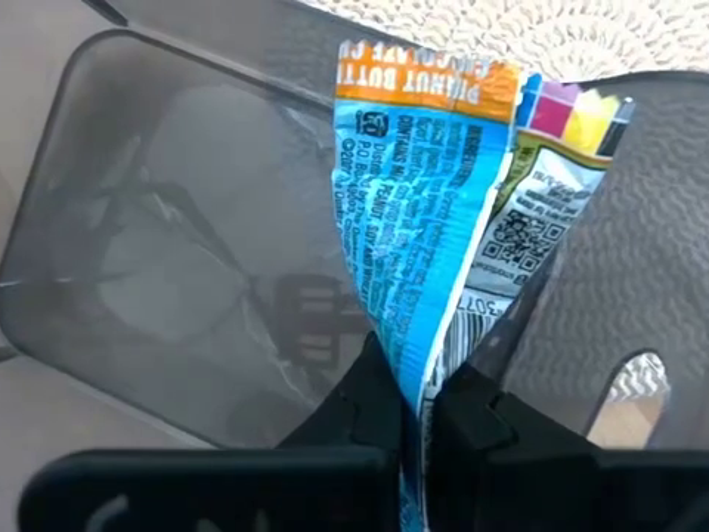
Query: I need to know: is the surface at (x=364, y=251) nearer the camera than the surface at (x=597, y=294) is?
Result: yes
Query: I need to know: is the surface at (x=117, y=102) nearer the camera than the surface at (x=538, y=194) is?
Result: no
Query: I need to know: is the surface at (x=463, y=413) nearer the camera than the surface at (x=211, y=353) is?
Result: yes
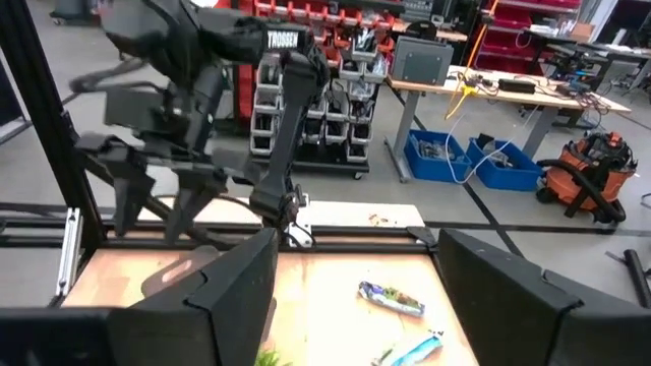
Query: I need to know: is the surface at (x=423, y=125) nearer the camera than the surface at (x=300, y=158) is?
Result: no
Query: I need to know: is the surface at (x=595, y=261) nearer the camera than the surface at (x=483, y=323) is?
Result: no
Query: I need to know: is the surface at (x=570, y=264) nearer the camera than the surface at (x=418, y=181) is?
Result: yes
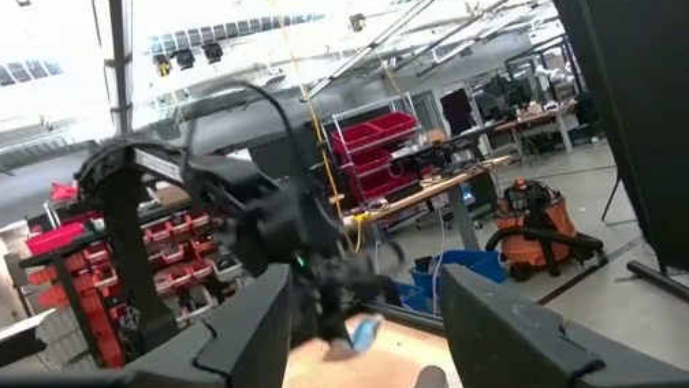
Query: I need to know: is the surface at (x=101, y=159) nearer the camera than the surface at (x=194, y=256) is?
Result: yes
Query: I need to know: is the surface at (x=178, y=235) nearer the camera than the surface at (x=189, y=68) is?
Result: yes
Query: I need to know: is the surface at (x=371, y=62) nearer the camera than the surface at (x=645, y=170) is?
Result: no
